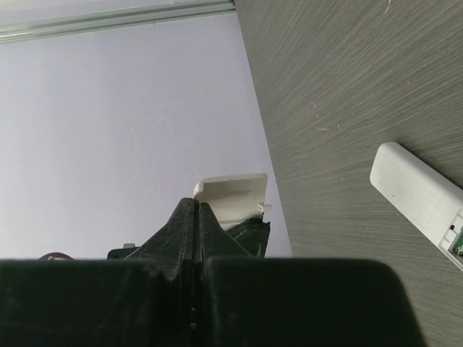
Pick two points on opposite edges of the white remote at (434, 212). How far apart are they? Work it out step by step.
Physical size ≈ 5.2 cm
Endpoints: (421, 232), (454, 184)
Size in pixels = √((454 − 421)² + (232 − 184)²) = 58 px
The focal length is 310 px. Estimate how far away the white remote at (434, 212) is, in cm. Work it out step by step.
Depth = focal length × physical size ÷ size in pixels = 310 × 5.2 ÷ 58 = 27.8 cm
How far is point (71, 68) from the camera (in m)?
0.775
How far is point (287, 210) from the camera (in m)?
0.658
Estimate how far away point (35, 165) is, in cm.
73.9
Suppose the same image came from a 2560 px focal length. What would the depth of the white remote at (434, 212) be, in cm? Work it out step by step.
Depth = focal length × physical size ÷ size in pixels = 2560 × 5.2 ÷ 58 = 229.5 cm
